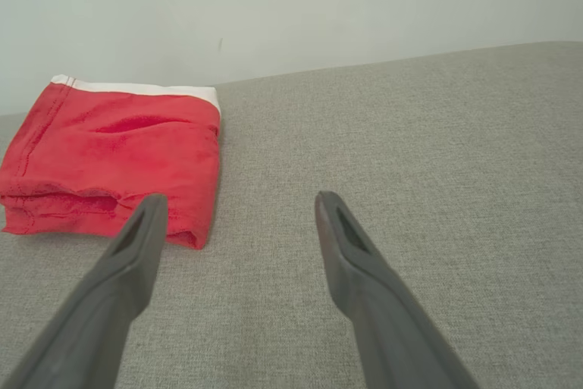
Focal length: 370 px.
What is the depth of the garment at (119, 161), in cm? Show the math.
Physical size ~ 16.4 cm
Endpoints: (7, 152), (218, 169)
Size in pixels = sqrt((218 - 7)**2 + (169 - 152)**2) = 212 px
Distance = focal length * physical size / size in pixels = 370 * 16.4 / 212 = 28.6 cm
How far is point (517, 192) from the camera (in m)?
0.232
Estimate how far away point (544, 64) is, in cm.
35.8
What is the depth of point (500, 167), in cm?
25.0
